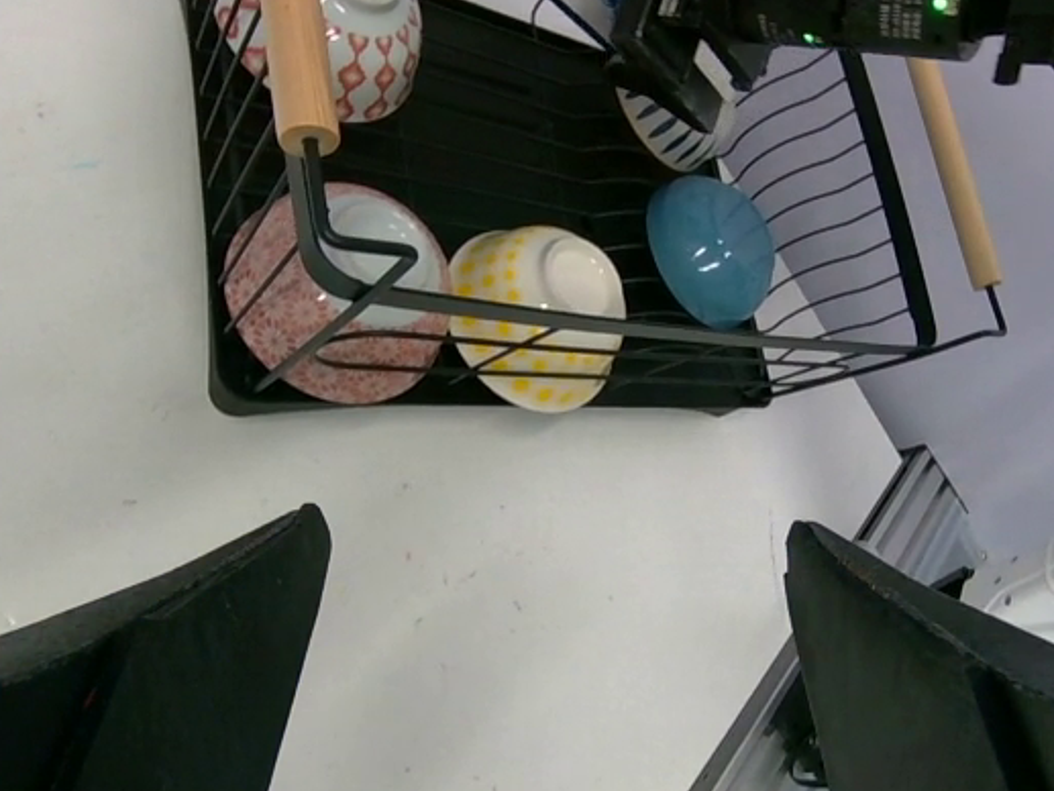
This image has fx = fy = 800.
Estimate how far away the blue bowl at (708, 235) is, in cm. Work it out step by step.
Physical size ≈ 10.9 cm
Edges: (679, 179), (747, 316)
Apparent size = sqrt((747 - 679)^2 + (316 - 179)^2) = 153 px
Depth = focal length * physical size / apparent size = 800 * 10.9 / 153 = 57.0 cm
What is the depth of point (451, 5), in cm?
55.8
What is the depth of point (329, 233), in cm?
23.8
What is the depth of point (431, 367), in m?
0.444
